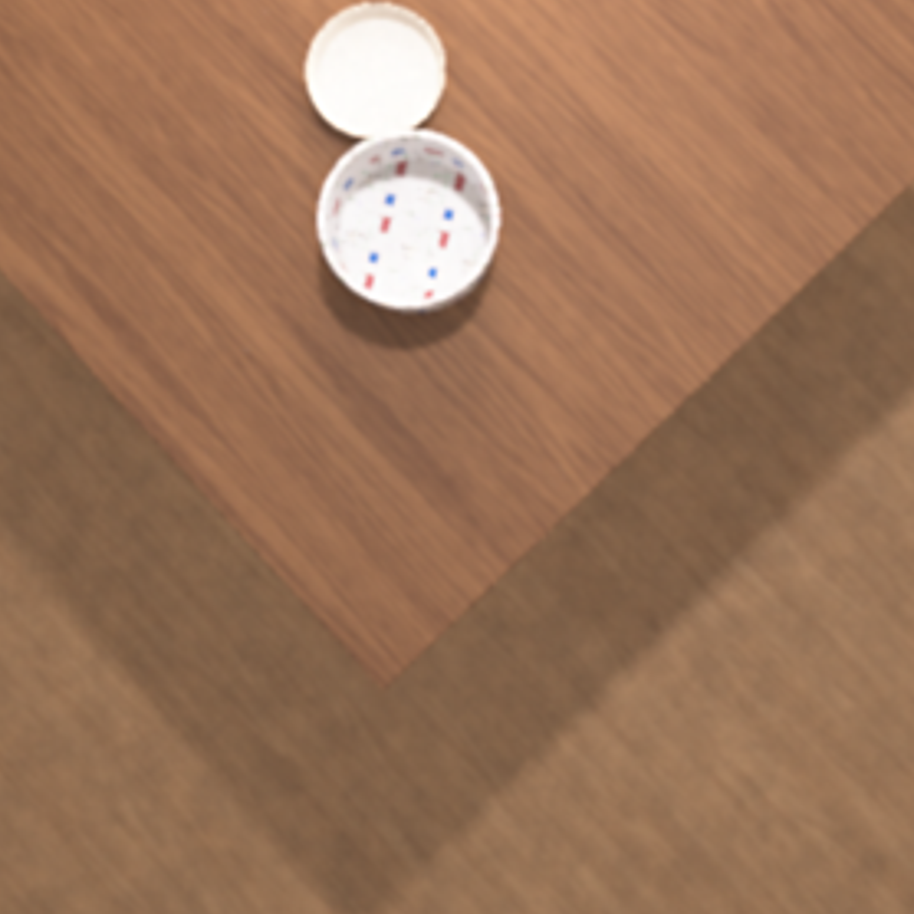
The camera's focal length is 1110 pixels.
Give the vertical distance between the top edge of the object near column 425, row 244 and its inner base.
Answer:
3 in
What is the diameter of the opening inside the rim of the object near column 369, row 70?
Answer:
6 in
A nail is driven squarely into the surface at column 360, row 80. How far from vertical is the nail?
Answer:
0 degrees
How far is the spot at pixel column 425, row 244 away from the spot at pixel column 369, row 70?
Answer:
8 in
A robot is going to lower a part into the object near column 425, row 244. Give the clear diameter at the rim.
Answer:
7 in
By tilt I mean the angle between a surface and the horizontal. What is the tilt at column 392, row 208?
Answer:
0 degrees
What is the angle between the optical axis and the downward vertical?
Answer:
4 degrees
